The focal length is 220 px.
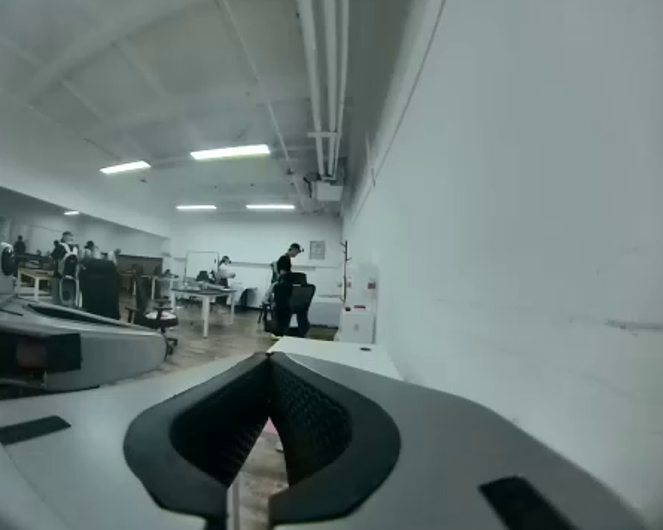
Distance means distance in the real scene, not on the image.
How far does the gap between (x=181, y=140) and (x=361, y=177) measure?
3186 mm

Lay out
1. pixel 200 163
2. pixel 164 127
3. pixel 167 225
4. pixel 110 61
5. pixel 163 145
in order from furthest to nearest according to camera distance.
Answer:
pixel 167 225 > pixel 200 163 > pixel 163 145 > pixel 164 127 > pixel 110 61

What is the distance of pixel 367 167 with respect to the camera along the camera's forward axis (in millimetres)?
2629

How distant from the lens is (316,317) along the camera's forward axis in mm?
3716

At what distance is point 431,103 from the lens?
927 mm

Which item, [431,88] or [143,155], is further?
[143,155]

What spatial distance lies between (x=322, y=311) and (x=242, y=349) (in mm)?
1400

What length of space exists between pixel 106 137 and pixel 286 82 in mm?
3463

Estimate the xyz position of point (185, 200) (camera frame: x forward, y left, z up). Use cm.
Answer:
(427.2, 328.7, 146.3)

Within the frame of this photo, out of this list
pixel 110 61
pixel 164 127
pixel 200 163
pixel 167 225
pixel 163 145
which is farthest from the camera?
pixel 167 225

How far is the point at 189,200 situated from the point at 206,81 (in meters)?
3.01

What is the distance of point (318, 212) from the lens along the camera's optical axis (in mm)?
5166

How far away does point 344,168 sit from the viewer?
4178 mm

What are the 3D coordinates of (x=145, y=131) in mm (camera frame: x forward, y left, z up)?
(2556, 3052, 2262)

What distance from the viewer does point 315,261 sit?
5.19 m

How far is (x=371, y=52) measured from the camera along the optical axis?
5.633 ft

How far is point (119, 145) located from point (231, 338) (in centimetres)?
424.1

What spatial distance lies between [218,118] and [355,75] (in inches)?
82.28

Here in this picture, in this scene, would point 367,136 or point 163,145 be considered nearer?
point 367,136

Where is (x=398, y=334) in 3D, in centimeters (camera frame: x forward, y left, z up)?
(149.2, -44.5, -45.2)

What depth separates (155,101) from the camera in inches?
80.82

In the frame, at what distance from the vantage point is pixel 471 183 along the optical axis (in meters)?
0.73

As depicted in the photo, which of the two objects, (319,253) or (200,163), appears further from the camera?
(319,253)
